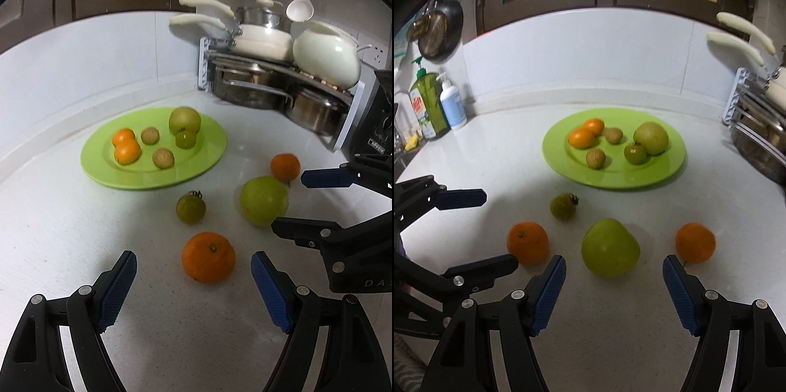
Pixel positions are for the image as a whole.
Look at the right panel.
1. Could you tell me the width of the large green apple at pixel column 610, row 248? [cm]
It's about 4.5 centimeters across.
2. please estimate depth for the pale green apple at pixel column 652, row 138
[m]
It's roughly 0.238 meters from the lens.
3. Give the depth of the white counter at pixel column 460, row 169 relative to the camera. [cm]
The white counter at pixel column 460, row 169 sits about 25.2 centimeters away.
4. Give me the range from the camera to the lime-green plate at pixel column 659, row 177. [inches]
8.7 inches.
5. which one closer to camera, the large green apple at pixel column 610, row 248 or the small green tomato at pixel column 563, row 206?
The large green apple is the nearer one.
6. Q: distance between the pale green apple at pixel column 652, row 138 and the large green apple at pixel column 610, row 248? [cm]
About 17.0 centimeters.
